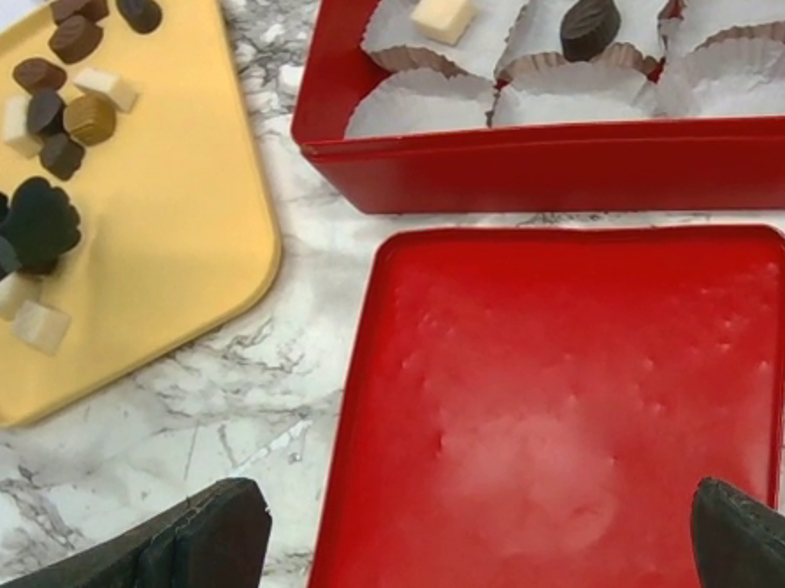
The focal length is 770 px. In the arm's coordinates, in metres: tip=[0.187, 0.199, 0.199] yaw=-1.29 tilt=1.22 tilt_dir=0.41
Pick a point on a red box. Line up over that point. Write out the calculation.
Red box: at (669, 164)
Going straight down, the gripper lands at: (639, 580)
Error right in the image ≈ 0.031 m
Error up in the image ≈ 0.164 m
Image right, in the arm's axes = (cos(yaw), sin(yaw)) = (cos(-1.29), sin(-1.29)) = (0.277, -0.961)
Image up, in the arm's axes = (-sin(yaw), cos(yaw)) = (0.961, 0.277)
Move = error right * image right + error up * image up = 0.031 * (0.277, -0.961) + 0.164 * (0.961, 0.277) = (0.166, 0.016) m
New position = tip + move = (0.187, 0.199) + (0.166, 0.016) = (0.353, 0.215) m
Distance to move = sqrt(0.166^2 + 0.016^2) = 0.167 m
Lined up before the move (within 0.02 m)? 0.167 >= 0.02, so no
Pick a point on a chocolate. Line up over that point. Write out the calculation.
Chocolate: at (592, 20)
Going straight down, the gripper lands at: (639, 580)
Error right in the image ≈ -0.002 m
Error up in the image ≈ 0.269 m
Image right, in the arm's axes = (cos(yaw), sin(yaw)) = (cos(-1.29), sin(-1.29)) = (0.277, -0.961)
Image up, in the arm's axes = (-sin(yaw), cos(yaw)) = (0.961, 0.277)
Move = error right * image right + error up * image up = -0.002 * (0.277, -0.961) + 0.269 * (0.961, 0.277) = (0.258, 0.076) m
New position = tip + move = (0.187, 0.199) + (0.258, 0.076) = (0.445, 0.275) m
Distance to move = sqrt(0.258^2 + 0.076^2) = 0.269 m
Lined up before the move (within 0.02 m)? 0.269 >= 0.02, so no
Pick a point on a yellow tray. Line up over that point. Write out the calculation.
Yellow tray: at (169, 269)
Going straight down, the gripper lands at: (639, 580)
Error right in the image ≈ -0.263 m
Error up in the image ≈ 0.186 m
Image right, in the arm's axes = (cos(yaw), sin(yaw)) = (cos(-1.29), sin(-1.29)) = (0.277, -0.961)
Image up, in the arm's axes = (-sin(yaw), cos(yaw)) = (0.961, 0.277)
Move = error right * image right + error up * image up = -0.263 * (0.277, -0.961) + 0.186 * (0.961, 0.277) = (0.106, 0.304) m
New position = tip + move = (0.187, 0.199) + (0.106, 0.304) = (0.293, 0.503) m
Distance to move = sqrt(0.106^2 + 0.304^2) = 0.322 m
Lined up before the move (within 0.02 m)? 0.322 >= 0.02, so no
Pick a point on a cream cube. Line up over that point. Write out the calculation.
Cream cube: at (443, 14)
Going straight down, the gripper lands at: (639, 580)
Error right in the image ≈ -0.081 m
Error up in the image ≈ 0.295 m
Image right, in the arm's axes = (cos(yaw), sin(yaw)) = (cos(-1.29), sin(-1.29)) = (0.277, -0.961)
Image up, in the arm's axes = (-sin(yaw), cos(yaw)) = (0.961, 0.277)
Move = error right * image right + error up * image up = -0.081 * (0.277, -0.961) + 0.295 * (0.961, 0.277) = (0.261, 0.160) m
New position = tip + move = (0.187, 0.199) + (0.261, 0.160) = (0.448, 0.359) m
Distance to move = sqrt(0.261^2 + 0.160^2) = 0.306 m
Lined up before the move (within 0.02 m)? 0.306 >= 0.02, so no
